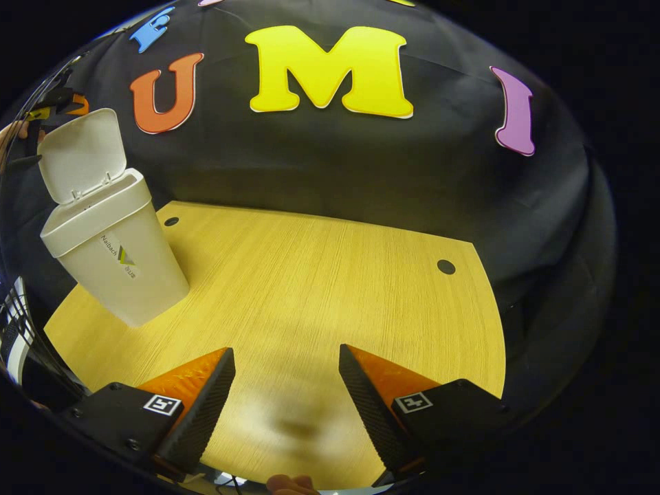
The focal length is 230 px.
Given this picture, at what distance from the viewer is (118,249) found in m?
0.208

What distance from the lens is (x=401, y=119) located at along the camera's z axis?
14.80 inches

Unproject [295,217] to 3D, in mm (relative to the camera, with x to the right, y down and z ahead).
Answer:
(-99, -102, 648)

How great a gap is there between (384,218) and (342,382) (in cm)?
47.6

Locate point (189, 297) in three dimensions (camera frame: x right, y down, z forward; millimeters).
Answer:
(-285, 117, 377)

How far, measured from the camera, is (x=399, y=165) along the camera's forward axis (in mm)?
464

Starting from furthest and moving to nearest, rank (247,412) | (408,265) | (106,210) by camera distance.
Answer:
1. (408,265)
2. (247,412)
3. (106,210)

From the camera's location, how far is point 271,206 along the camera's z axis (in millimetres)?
626

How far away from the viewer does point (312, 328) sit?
1.207ft

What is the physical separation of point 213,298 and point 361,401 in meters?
0.389

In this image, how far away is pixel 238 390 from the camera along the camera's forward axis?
0.252 m

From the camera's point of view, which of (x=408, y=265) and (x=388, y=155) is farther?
(x=408, y=265)

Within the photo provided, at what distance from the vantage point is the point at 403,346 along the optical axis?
351 mm

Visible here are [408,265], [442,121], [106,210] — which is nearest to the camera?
[106,210]

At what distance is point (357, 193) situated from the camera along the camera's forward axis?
554 millimetres

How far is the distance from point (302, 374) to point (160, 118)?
823mm

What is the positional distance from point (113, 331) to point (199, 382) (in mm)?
432

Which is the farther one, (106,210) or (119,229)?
(119,229)

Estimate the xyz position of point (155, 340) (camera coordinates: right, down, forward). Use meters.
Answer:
(-0.316, 0.200, 0.280)

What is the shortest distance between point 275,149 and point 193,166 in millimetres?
274

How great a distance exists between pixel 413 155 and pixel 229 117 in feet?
1.449

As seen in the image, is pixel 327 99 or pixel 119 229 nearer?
pixel 119 229

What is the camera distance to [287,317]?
0.379m
